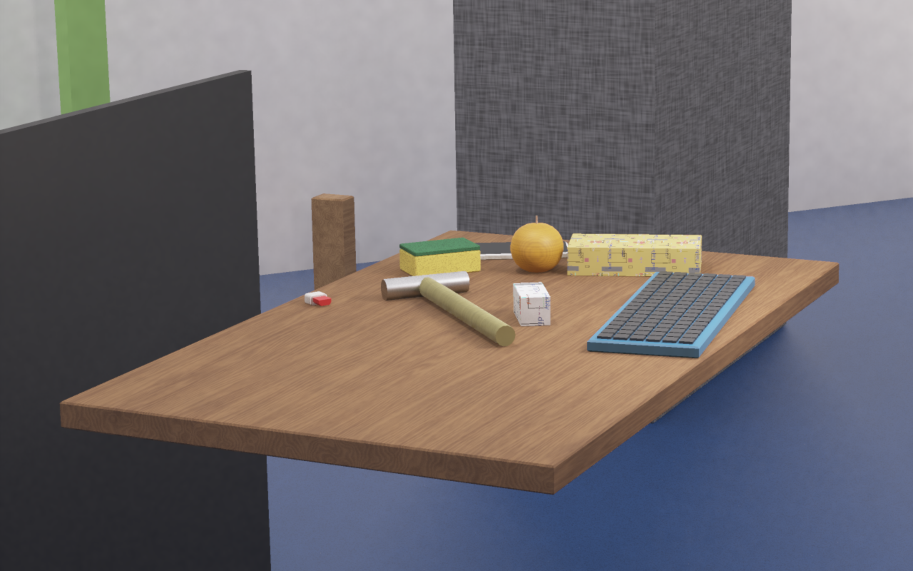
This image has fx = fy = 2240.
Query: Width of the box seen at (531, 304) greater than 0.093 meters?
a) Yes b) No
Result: b) No
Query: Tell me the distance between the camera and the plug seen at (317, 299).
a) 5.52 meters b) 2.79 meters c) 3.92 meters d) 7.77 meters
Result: b) 2.79 meters
